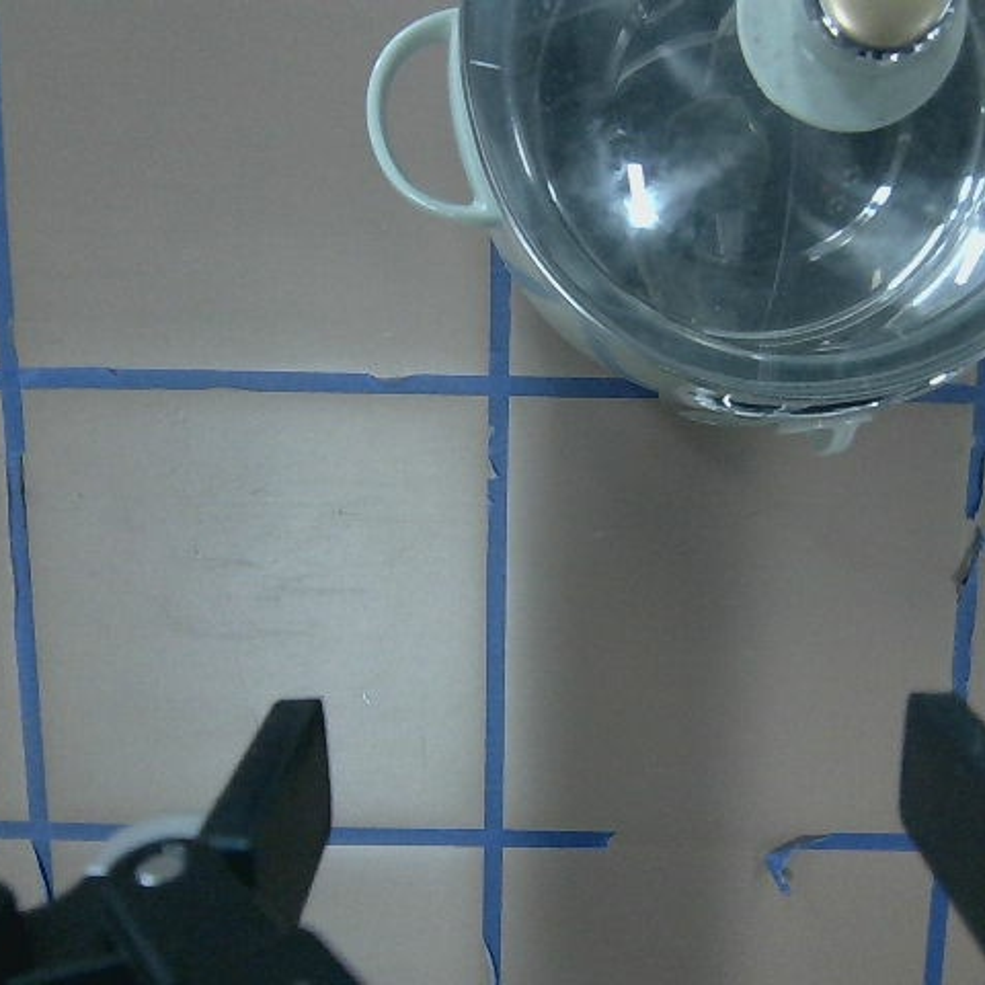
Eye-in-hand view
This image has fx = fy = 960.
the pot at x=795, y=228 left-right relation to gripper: Right.
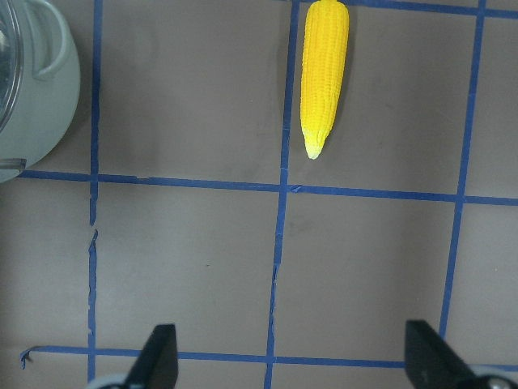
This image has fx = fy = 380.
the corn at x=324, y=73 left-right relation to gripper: Right.
